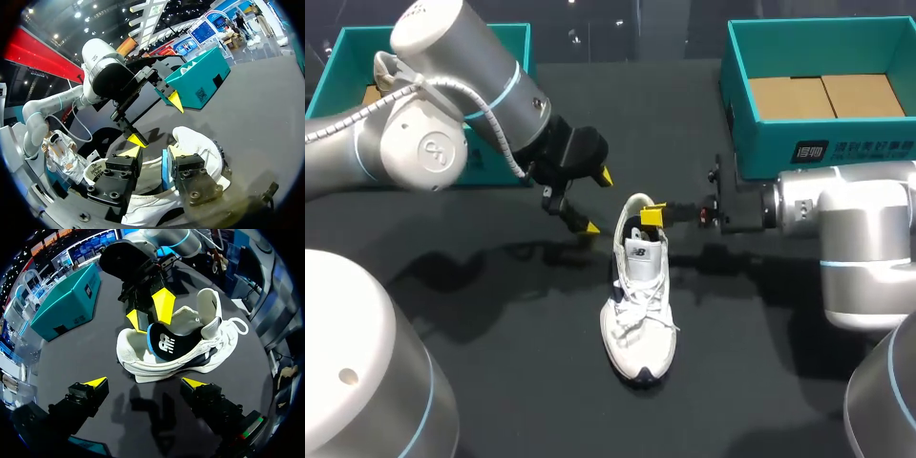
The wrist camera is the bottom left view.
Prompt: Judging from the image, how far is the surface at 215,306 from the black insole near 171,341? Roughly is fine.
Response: Between the surface at 215,306 and the black insole near 171,341, the distance is 0.08 m.

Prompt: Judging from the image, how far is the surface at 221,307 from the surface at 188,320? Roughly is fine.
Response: Between the surface at 221,307 and the surface at 188,320, the distance is 0.27 m.

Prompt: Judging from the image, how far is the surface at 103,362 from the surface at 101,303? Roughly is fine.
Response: Between the surface at 103,362 and the surface at 101,303, the distance is 0.26 m.

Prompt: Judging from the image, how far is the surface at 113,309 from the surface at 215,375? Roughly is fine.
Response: Between the surface at 113,309 and the surface at 215,375, the distance is 0.38 m.

